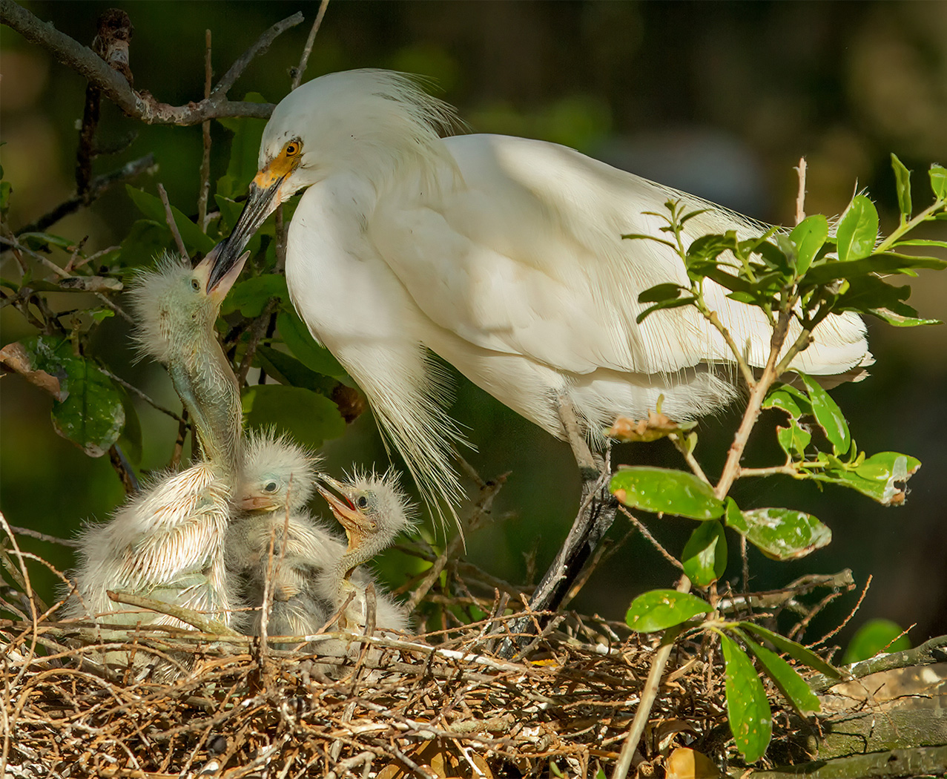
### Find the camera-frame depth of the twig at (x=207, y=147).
~88.2 centimeters

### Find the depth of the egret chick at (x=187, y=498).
~78.5 centimeters

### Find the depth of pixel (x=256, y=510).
~83.5 centimeters

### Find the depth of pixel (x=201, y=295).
~80.6 centimeters

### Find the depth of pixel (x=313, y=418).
~89.8 centimeters

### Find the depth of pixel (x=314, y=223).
~85.8 centimeters

